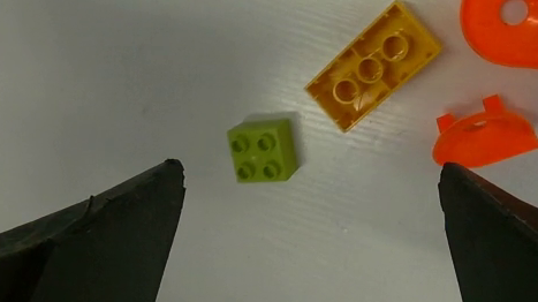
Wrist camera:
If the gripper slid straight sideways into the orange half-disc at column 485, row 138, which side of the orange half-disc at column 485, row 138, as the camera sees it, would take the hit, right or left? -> Left.
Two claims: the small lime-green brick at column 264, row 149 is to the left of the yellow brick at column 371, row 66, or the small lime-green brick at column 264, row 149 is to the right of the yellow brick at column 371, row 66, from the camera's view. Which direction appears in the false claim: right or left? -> Right.
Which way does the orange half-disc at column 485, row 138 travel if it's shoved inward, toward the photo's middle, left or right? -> Left.
